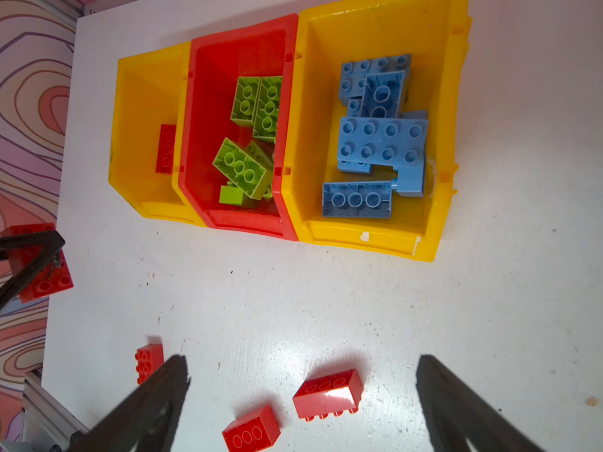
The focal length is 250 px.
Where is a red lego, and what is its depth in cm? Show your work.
Pixel: (329, 394)
Endpoints: (294, 405), (362, 388)
Size in pixels = √((362 − 294)² + (405 − 388)²) = 70 px
True size ≈ 6.8 cm
Depth = focal length × true size / size in pixels = 250 × 6.8 / 70 = 24.3 cm
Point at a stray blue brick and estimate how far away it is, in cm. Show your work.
Pixel: (361, 200)
Endpoints: (322, 197), (391, 199)
Size in pixels = √((391 − 322)² + (199 − 197)²) = 69 px
True size ≈ 6.4 cm
Depth = focal length × true size / size in pixels = 250 × 6.4 / 69 = 23.2 cm
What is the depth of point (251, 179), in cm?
26.5
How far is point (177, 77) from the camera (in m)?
0.31
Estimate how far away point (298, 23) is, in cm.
20.7
